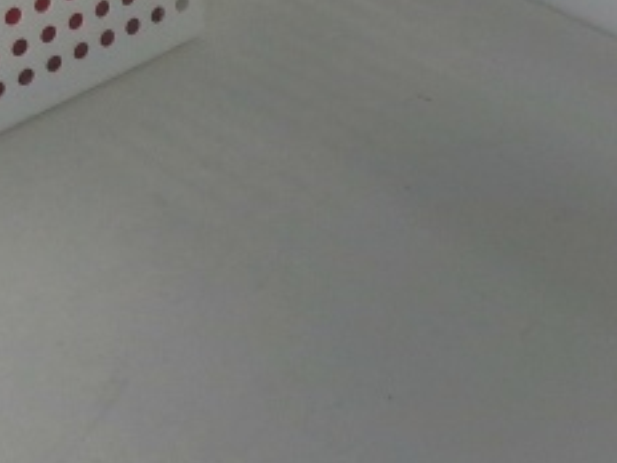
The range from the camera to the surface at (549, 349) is 48.0 cm.
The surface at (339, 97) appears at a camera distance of 62.3 cm.
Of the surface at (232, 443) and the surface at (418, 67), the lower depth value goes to the surface at (232, 443).
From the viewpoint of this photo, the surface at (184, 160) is 59.0 cm away.
